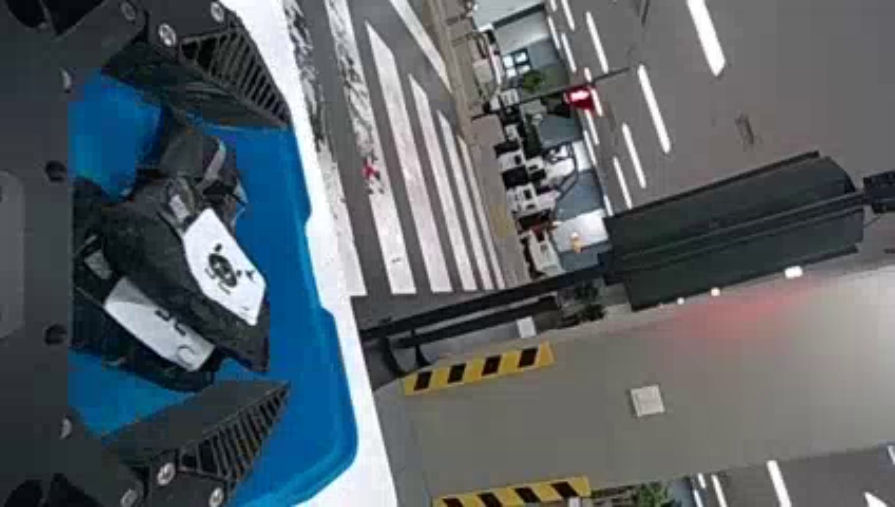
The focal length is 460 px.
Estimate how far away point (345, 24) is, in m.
3.162
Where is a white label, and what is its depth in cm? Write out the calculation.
Position in the image: (229, 277)
Edges: (190, 227), (257, 316)
Apparent size = sqrt((257 - 190)^2 + (316 - 227)^2) = 111 px
True size ≈ 6.7 cm
Depth = focal length * true size / apparent size = 460 * 6.7 / 111 = 27.8 cm
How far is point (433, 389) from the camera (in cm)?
239.8
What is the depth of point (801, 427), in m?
1.937
